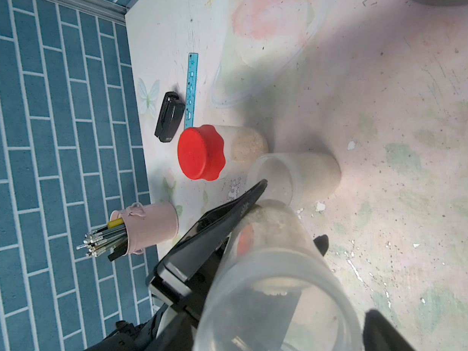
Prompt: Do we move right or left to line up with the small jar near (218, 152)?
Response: Left

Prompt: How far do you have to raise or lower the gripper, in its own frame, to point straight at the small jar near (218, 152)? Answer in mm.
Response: Down: 35mm

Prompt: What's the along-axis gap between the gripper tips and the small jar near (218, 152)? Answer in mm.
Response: 251mm

